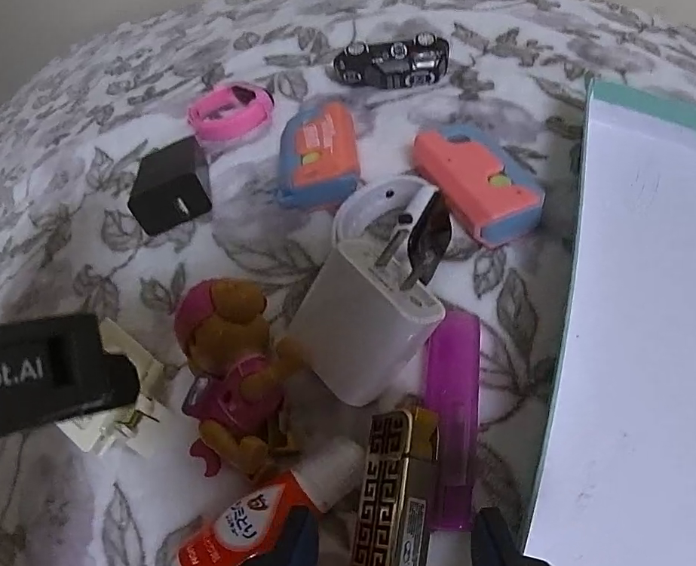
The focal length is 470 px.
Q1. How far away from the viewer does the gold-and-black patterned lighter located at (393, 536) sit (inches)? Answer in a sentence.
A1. The distance between the lens and the gold-and-black patterned lighter located at (393, 536) is 4.8 inches.

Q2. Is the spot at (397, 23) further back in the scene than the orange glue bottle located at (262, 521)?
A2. Yes

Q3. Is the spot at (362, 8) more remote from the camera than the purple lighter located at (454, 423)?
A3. Yes

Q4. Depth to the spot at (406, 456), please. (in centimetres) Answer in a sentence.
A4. The distance from the camera to the spot at (406, 456) is 13.3 centimetres.

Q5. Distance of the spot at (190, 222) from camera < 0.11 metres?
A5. No

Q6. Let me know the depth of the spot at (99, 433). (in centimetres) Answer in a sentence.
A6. Seen from the camera, the spot at (99, 433) lies at a depth of 16.8 centimetres.

